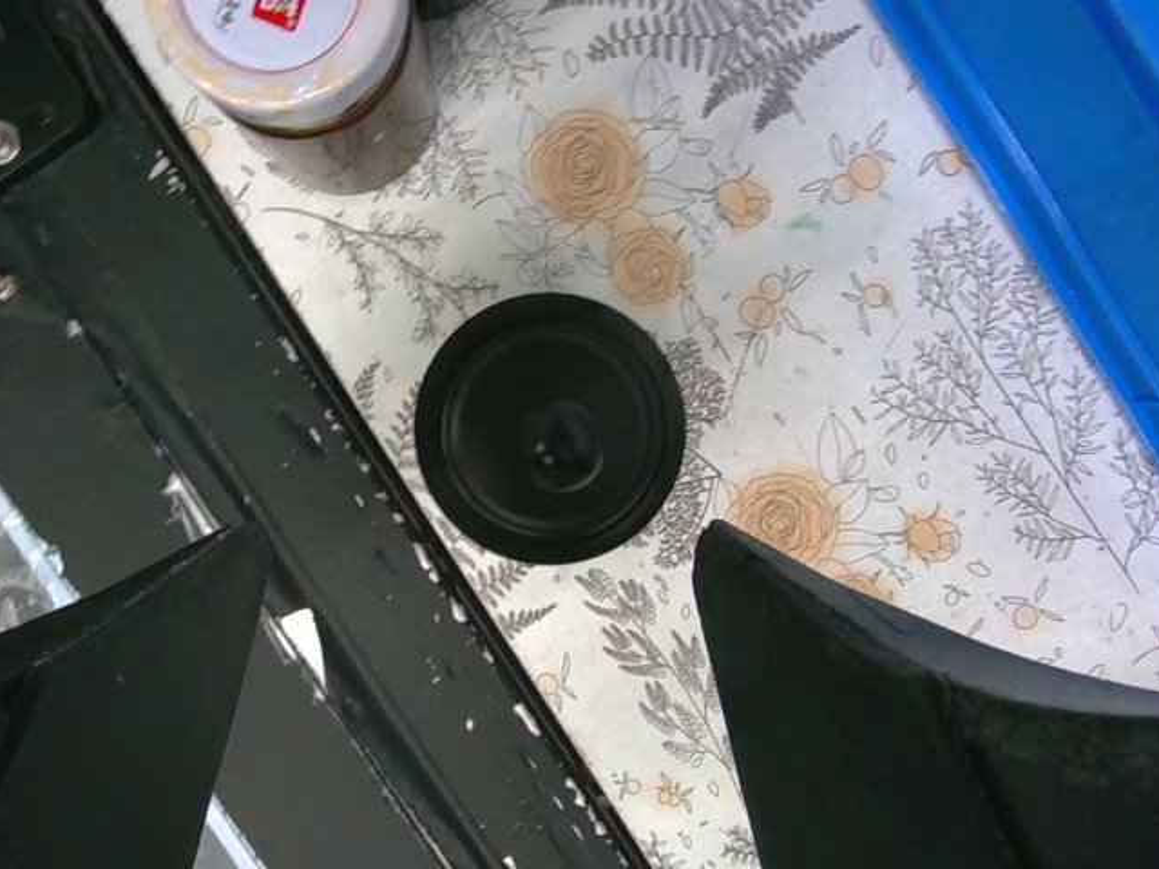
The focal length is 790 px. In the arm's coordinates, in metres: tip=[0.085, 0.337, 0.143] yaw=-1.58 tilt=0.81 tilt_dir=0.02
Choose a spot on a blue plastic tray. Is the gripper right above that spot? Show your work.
Blue plastic tray: pixel (1083, 89)
Going straight down, the gripper lands at: (481, 517)
Gap right in the picture ≈ 0.163 m
Gap up in the picture ≈ 0.110 m
Picture right, in the arm's axes = (cos(yaw), sin(yaw)) = (cos(-1.58), sin(-1.58)) = (-0.009, -1.000)
Picture up, in the arm's axes = (-sin(yaw), cos(yaw)) = (1.000, -0.009)
Move = gap right × picture right + gap up × picture up = 0.163 × (-0.009, -1.000) + 0.110 × (1.000, -0.009) = (0.109, -0.164) m
Target = tip + move = (0.085, 0.337) + (0.109, -0.164) = (0.194, 0.173) m
Distance to move = √(0.109² + (-0.164)²) = 0.197 m
Lined up (within 0.02 m)? 0.197 ≥ 0.02, so no
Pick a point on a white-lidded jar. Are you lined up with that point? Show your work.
White-lidded jar: pixel (310, 67)
Going straight down, the gripper lands at: (481, 517)
Gap right in the picture ≈ -0.040 m
Gap up in the picture ≈ 0.104 m
Picture right, in the arm's axes = (cos(yaw), sin(yaw)) = (cos(-1.58), sin(-1.58)) = (-0.009, -1.000)
Picture up, in the arm's axes = (-sin(yaw), cos(yaw)) = (1.000, -0.009)
Move = gap right × picture right + gap up × picture up = -0.040 × (-0.009, -1.000) + 0.104 × (1.000, -0.009) = (0.104, 0.039) m
Target = tip + move = (0.085, 0.337) + (0.104, 0.039) = (0.189, 0.376) m
Distance to move = √(0.104² + 0.039²) = 0.111 m
Lined up (within 0.02 m)? 0.111 ≥ 0.02, so no
